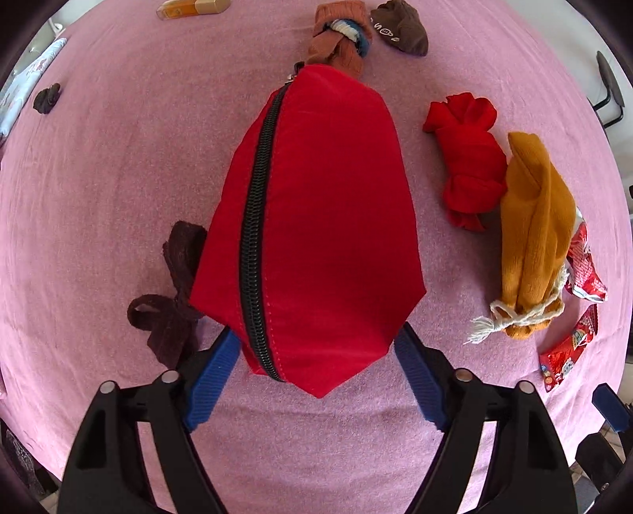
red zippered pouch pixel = (316, 222)
